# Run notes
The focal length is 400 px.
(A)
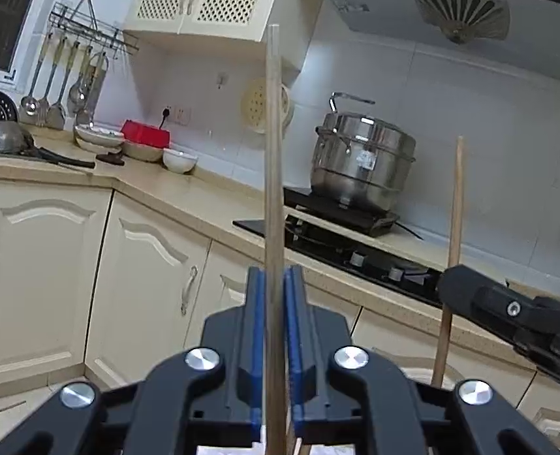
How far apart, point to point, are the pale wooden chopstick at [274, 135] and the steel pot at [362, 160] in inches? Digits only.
36.1
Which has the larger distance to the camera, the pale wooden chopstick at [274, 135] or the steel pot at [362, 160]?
steel pot
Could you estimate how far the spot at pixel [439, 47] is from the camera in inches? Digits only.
48.7
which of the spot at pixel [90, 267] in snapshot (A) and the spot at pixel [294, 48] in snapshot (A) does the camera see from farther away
spot at pixel [294, 48] in snapshot (A)
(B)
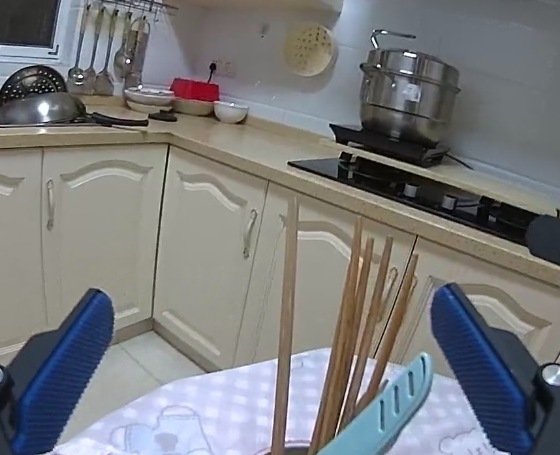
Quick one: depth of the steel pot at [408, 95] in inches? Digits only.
38.6
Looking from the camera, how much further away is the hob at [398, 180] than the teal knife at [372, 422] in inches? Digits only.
31.6
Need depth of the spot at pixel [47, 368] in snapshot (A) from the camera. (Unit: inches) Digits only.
45.1
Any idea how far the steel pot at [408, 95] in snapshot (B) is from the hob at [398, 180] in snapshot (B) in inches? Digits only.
9.0
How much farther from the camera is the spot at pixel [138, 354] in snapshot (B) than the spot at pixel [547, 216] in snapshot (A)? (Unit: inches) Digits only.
9.7
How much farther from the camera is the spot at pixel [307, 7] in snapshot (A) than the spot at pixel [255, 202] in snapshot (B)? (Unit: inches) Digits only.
10.8
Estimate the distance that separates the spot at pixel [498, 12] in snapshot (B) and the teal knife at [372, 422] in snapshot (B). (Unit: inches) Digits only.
54.4
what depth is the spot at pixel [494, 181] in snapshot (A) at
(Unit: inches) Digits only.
46.7
